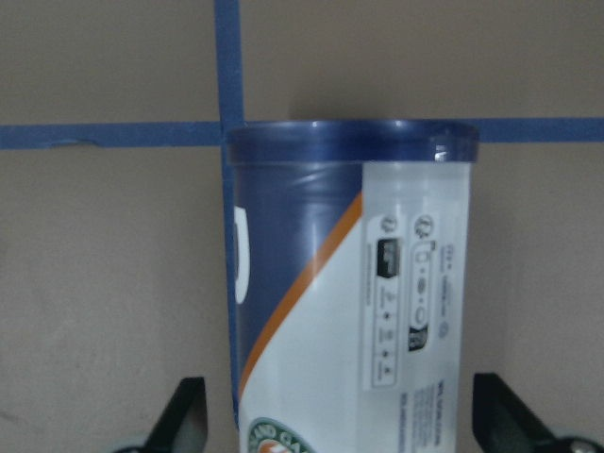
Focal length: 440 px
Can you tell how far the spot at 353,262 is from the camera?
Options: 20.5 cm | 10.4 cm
10.4 cm
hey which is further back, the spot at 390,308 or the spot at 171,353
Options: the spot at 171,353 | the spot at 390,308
the spot at 171,353
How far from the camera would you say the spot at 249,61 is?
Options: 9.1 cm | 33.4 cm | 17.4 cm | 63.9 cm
17.4 cm
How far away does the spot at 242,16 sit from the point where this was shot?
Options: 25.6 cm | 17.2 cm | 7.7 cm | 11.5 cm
17.2 cm
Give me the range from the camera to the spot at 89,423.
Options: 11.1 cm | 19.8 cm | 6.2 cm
19.8 cm
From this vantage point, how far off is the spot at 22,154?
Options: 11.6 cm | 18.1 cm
18.1 cm
